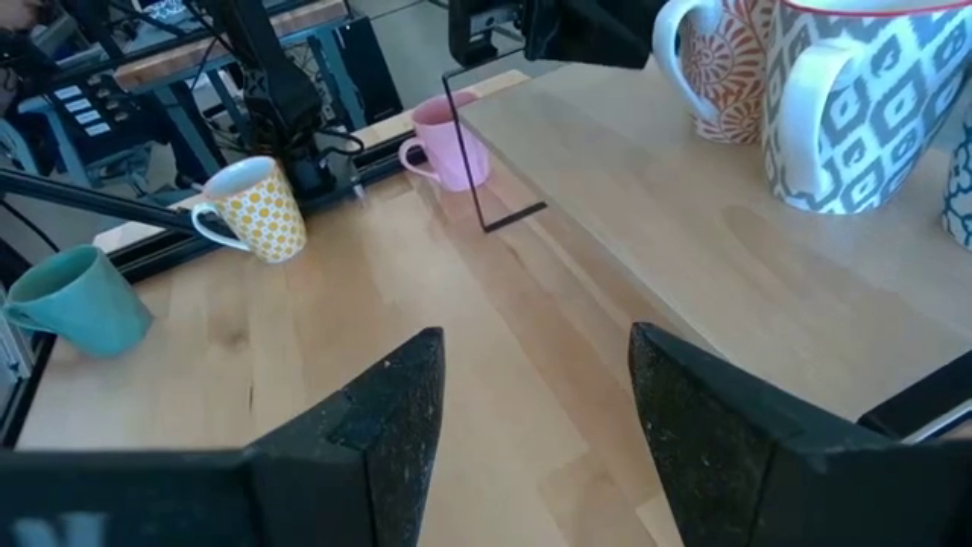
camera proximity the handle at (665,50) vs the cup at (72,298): The handle
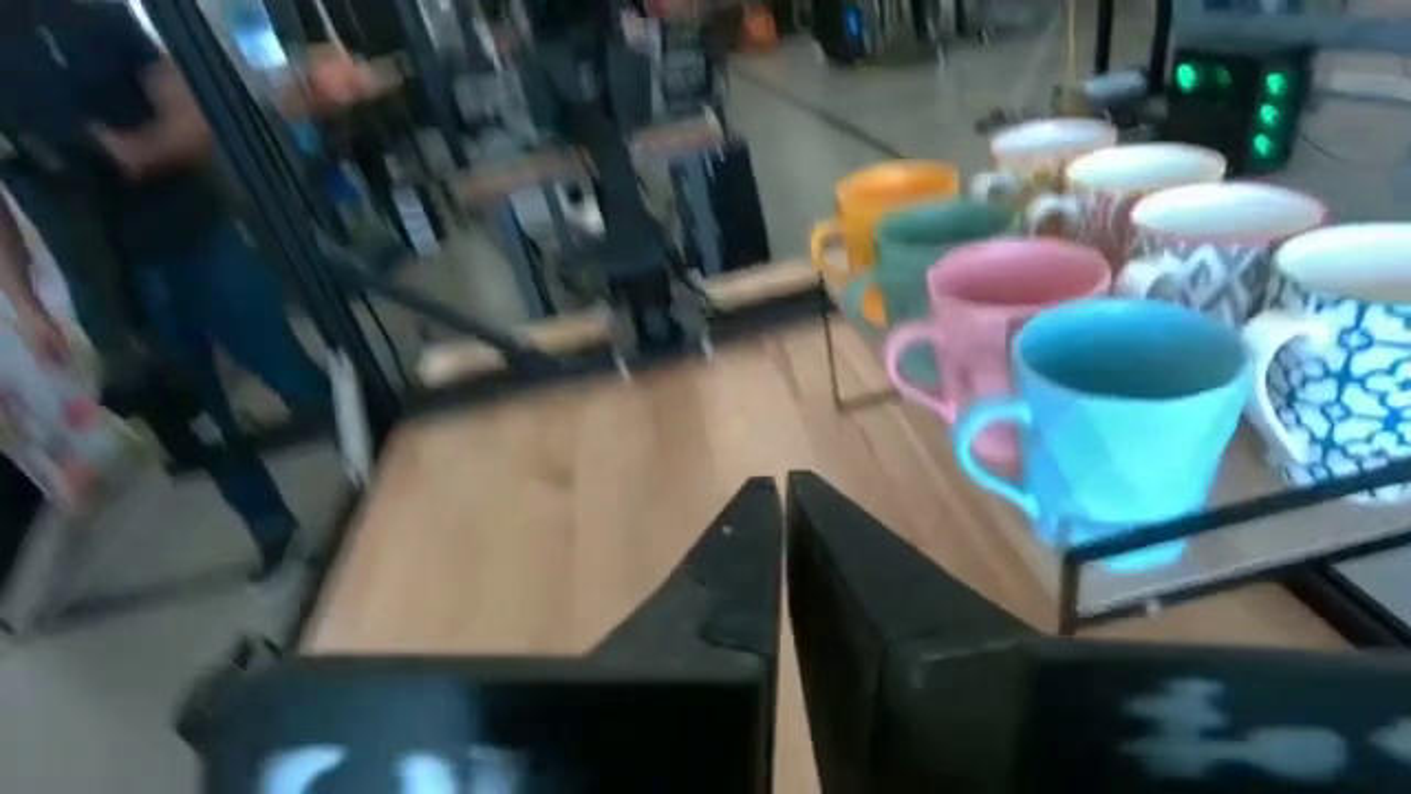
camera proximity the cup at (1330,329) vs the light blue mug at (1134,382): The cup
